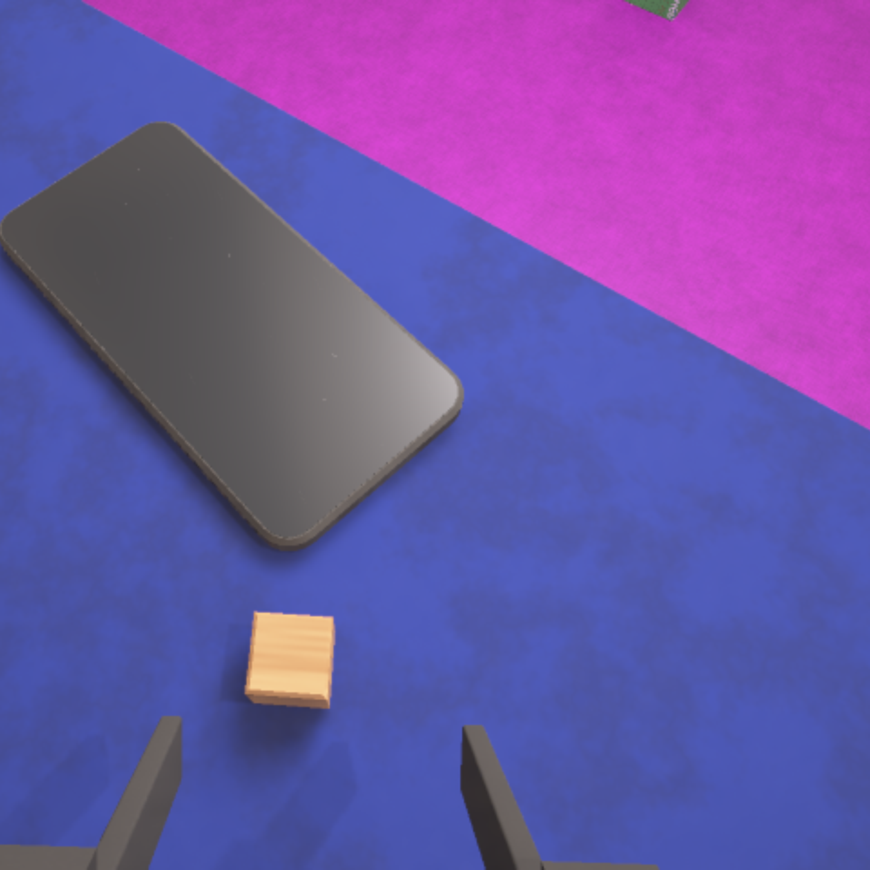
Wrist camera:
Query: What move in the plane normal to the approach direction makes the tool tip face the phone head-on?
(A) right: 1 inch; up: 3 inches
(B) left: 1 inch; down: 3 inches
(C) right: 1 inch; down: 3 inches
(D) left: 1 inch; up: 3 inches
Result: D
Query: Please estimate how far the phone lies ahead of the gripper tips along its pointing axis.
(A) 2 inches
(B) 4 inches
(C) 1 inch
(D) 8 inches
Result: B
Query: Which would be closer to the fingertips, the cube or pixel (499, 664)?
(A) pixel (499, 664)
(B) the cube
Result: B
